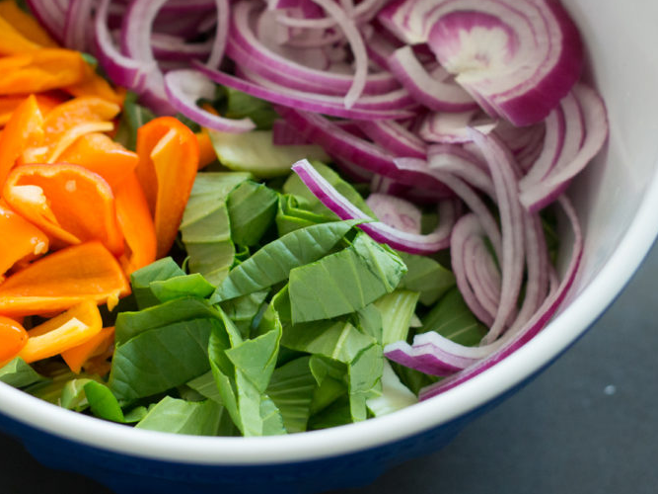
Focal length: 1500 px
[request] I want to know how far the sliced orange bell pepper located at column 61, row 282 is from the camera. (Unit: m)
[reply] about 0.358 m
